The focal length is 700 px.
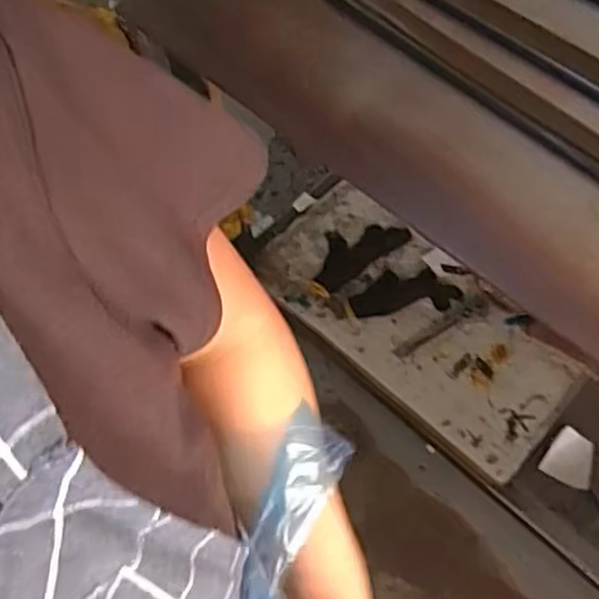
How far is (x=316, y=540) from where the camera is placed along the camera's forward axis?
412 mm

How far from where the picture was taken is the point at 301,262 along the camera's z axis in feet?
4.309

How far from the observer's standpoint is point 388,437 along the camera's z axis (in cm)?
134.2

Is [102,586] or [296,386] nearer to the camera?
[102,586]

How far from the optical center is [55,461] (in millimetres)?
214

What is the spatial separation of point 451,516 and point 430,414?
9.89 inches

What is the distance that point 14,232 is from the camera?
0.646 ft

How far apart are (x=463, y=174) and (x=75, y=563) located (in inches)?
21.57

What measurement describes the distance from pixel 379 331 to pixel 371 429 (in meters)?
0.226

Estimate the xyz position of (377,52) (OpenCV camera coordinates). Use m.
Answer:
(0.088, -0.277, 0.758)

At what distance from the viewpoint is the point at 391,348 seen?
1.213 m

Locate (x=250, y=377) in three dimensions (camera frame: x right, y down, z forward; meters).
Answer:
(-0.027, 0.043, 0.400)

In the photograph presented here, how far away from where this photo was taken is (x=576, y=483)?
1269 mm

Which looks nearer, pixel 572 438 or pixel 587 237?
pixel 587 237

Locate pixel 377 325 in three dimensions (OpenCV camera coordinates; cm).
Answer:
(14.0, 4.5, 123.6)

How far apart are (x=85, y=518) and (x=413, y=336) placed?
1021 mm

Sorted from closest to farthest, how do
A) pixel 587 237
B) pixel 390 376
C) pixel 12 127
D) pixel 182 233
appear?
pixel 12 127 → pixel 182 233 → pixel 587 237 → pixel 390 376

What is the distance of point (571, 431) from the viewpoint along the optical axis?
4.160 ft

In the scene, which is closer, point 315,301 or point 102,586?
point 102,586

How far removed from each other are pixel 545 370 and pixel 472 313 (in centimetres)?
15.8

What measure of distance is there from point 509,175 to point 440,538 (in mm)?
817

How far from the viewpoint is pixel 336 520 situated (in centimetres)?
41.9

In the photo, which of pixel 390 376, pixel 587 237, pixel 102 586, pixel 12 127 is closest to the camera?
pixel 12 127
